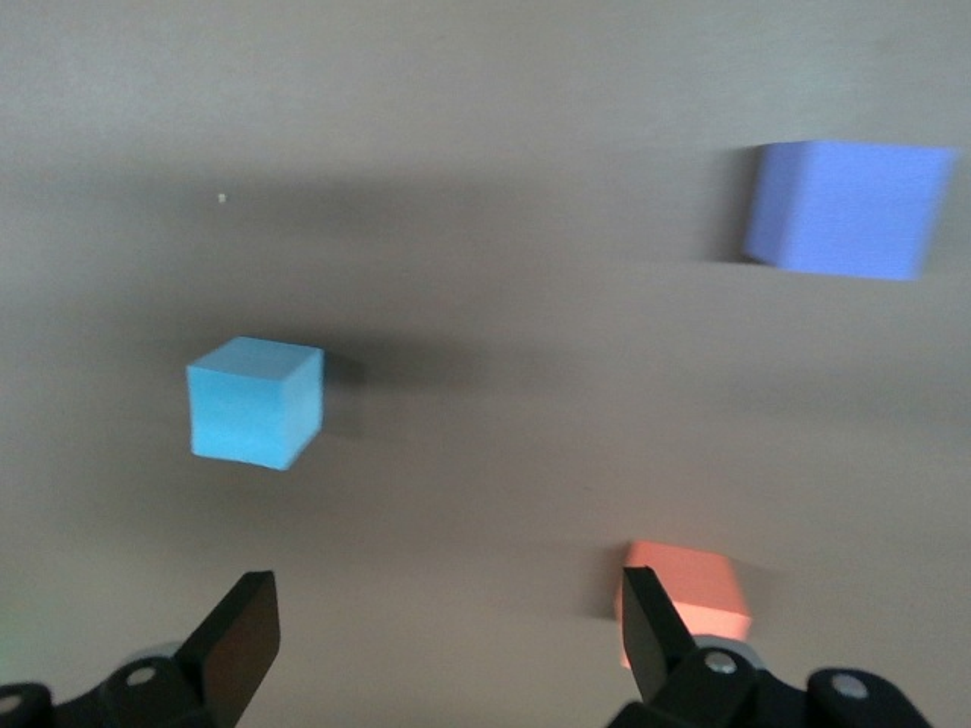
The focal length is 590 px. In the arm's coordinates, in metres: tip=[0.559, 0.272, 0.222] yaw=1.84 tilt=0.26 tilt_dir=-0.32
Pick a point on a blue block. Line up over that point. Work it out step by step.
Blue block: pixel (255, 401)
Going straight down, the gripper lands at: (520, 346)
Gap right in the image: about -0.149 m
Gap up in the image: about -0.019 m
Image right, in the arm's axes = (cos(yaw), sin(yaw)) = (cos(1.84), sin(1.84)) = (-0.266, 0.964)
Image up, in the arm's axes = (-sin(yaw), cos(yaw)) = (-0.964, -0.266)
Move = gap right * image right + gap up * image up = -0.149 * (-0.266, 0.964) + (-0.019) * (-0.964, -0.266) = (0.058, -0.139) m
Goal = tip + move = (0.559, 0.272) + (0.058, -0.139) = (0.617, 0.133) m
Distance to move = sqrt(0.058^2 + (-0.139)^2) = 0.151 m
Lined up before moving (within 0.02 m)? 0.151 >= 0.02, so no
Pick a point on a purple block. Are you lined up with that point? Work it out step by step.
Purple block: pixel (848, 207)
Going straight down, the gripper lands at: (520, 346)
Gap right in the image: about 0.156 m
Gap up in the image: about 0.092 m
Image right, in the arm's axes = (cos(yaw), sin(yaw)) = (cos(1.84), sin(1.84)) = (-0.266, 0.964)
Image up, in the arm's axes = (-sin(yaw), cos(yaw)) = (-0.964, -0.266)
Move = gap right * image right + gap up * image up = 0.156 * (-0.266, 0.964) + 0.092 * (-0.964, -0.266) = (-0.130, 0.126) m
Goal = tip + move = (0.559, 0.272) + (-0.130, 0.126) = (0.429, 0.398) m
Distance to move = sqrt((-0.130)^2 + 0.126^2) = 0.181 m
Lined up (within 0.02 m)? 0.181 >= 0.02, so no
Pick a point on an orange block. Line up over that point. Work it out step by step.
Orange block: pixel (686, 596)
Going straight down, the gripper lands at: (520, 346)
Gap right in the image: about 0.111 m
Gap up in the image: about -0.148 m
Image right, in the arm's axes = (cos(yaw), sin(yaw)) = (cos(1.84), sin(1.84)) = (-0.266, 0.964)
Image up, in the arm's axes = (-sin(yaw), cos(yaw)) = (-0.964, -0.266)
Move = gap right * image right + gap up * image up = 0.111 * (-0.266, 0.964) + (-0.148) * (-0.964, -0.266) = (0.113, 0.146) m
Goal = tip + move = (0.559, 0.272) + (0.113, 0.146) = (0.672, 0.418) m
Distance to move = sqrt(0.113^2 + 0.146^2) = 0.185 m
Lined up before moving (within 0.02 m)? 0.185 >= 0.02, so no
